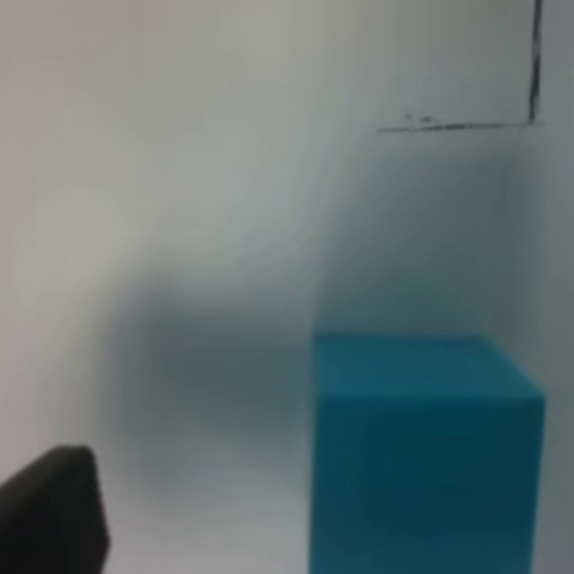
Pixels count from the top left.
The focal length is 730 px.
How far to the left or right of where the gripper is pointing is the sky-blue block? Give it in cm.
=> 1.0 centimeters right
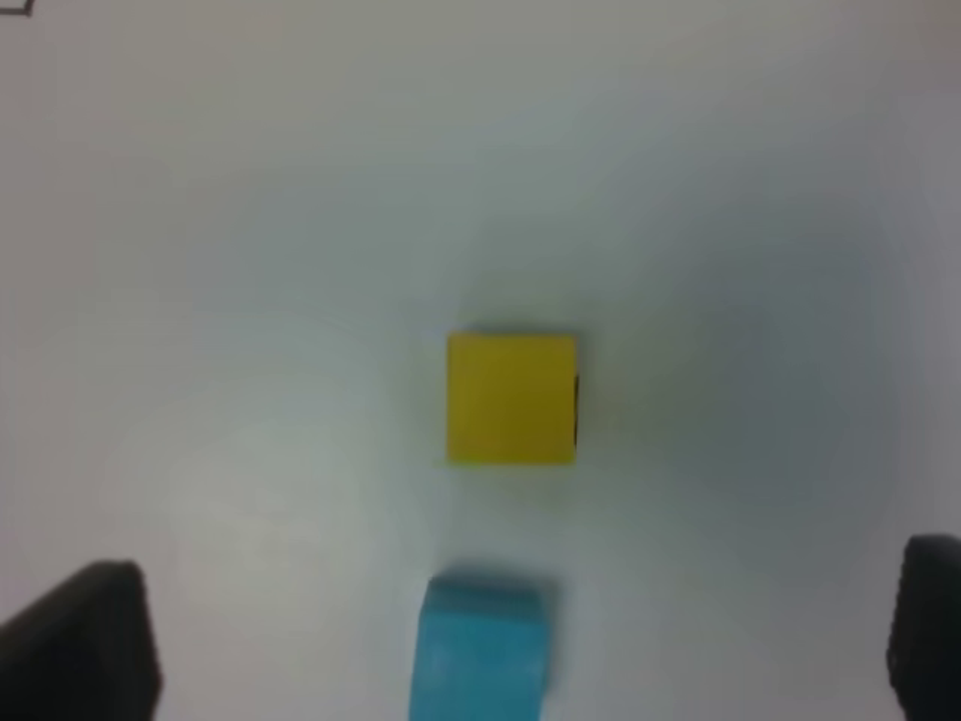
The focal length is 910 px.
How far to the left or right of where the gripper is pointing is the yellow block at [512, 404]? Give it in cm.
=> 1.1 centimeters right
